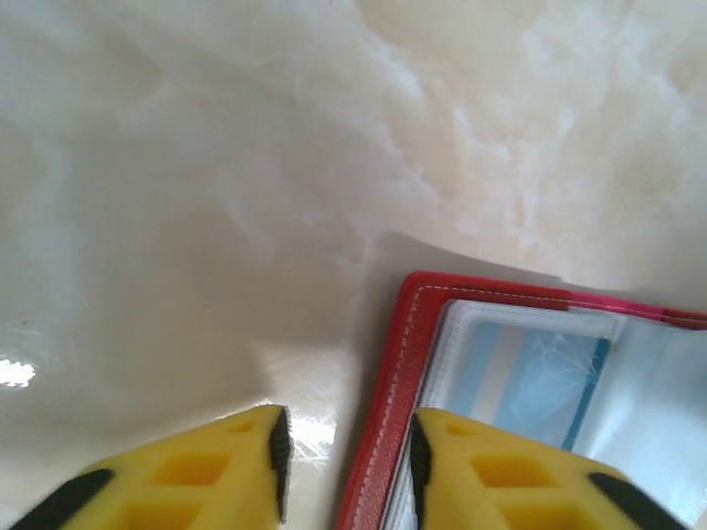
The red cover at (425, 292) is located thirty-six millimetres from the end effector's fingertips.
